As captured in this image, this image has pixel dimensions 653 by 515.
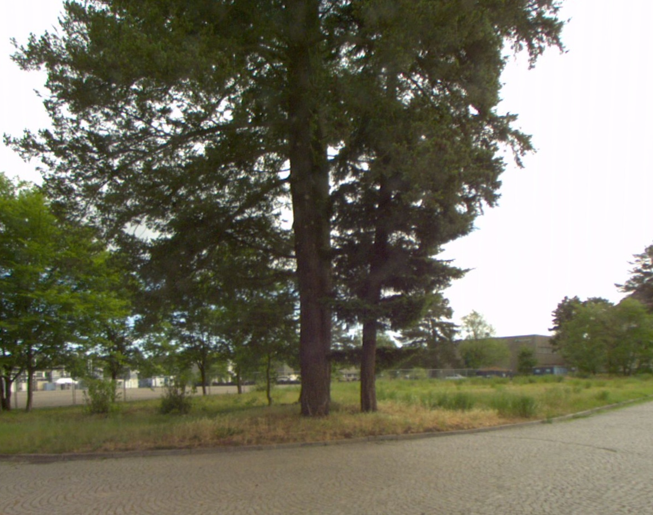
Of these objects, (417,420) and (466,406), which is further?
(466,406)

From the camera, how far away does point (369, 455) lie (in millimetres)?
10742

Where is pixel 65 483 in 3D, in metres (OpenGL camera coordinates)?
(-4.58, -3.85, -7.69)

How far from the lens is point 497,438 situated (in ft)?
43.1

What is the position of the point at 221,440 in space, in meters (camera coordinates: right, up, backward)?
(-2.55, -4.33, -11.31)

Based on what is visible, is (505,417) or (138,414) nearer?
(505,417)

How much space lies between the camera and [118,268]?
550 inches

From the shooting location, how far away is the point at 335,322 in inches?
565

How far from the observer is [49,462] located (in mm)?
9894

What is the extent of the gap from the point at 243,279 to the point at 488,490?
39.5 ft

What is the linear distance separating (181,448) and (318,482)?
182 inches

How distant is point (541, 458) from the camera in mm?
9742

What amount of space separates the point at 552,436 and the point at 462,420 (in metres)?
2.56

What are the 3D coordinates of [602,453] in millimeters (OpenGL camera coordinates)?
(5585, -3992, -10312)

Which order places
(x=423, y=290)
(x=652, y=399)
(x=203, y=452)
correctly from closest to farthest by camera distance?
(x=203, y=452) → (x=423, y=290) → (x=652, y=399)

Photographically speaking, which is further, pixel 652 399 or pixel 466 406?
pixel 652 399

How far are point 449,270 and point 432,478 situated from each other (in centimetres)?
732

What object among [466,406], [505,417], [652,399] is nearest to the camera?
[505,417]

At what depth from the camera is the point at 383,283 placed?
14.9m

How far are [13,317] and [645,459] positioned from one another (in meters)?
25.2

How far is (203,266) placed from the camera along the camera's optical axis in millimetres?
15114

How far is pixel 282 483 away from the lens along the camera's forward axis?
7522mm

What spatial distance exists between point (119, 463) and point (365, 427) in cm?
641
